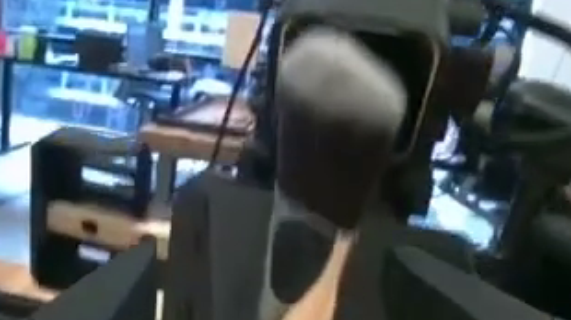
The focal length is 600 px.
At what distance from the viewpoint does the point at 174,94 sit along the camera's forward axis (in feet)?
12.143

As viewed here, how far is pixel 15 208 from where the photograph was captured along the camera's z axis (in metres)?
3.140

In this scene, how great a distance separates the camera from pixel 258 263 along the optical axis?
0.146 meters

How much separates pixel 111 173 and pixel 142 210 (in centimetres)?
1.5

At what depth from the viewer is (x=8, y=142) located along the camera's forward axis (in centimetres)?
399.8

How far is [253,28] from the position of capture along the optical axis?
252.3cm

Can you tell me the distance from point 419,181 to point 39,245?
0.400ft

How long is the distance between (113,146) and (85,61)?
3.767m

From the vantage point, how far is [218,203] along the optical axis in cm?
15.6

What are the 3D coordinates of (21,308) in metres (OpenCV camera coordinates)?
(-0.287, 0.161, 0.616)

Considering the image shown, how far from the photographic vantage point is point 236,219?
154mm

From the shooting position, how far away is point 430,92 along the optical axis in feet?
0.556

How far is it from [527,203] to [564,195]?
0.93 inches

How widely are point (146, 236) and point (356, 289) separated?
7.2cm

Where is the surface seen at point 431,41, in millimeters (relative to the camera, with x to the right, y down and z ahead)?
(38, -31, 162)

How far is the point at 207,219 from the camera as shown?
15.3 centimetres

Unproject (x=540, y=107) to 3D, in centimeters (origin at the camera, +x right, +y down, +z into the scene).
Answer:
(16.8, -3.5, 41.7)
